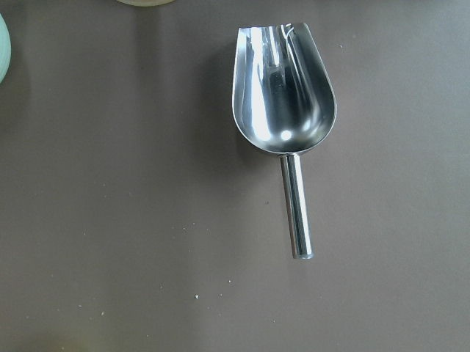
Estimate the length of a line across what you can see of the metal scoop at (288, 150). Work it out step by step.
Actual span ≈ 23.3 cm
Edges: (276, 25), (299, 257)
Span in the image = sqrt((299 - 276)^2 + (257 - 25)^2) = 233 px
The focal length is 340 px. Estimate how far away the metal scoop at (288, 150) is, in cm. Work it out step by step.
Depth = focal length * actual span / span in the image = 340 * 23.3 / 233 = 34.0 cm
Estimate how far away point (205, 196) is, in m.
0.35
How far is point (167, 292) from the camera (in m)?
0.35
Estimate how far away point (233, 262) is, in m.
0.35
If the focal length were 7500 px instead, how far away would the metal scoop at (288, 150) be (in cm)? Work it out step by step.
Depth = focal length * actual span / span in the image = 7500 * 23.3 / 233 = 750.0 cm
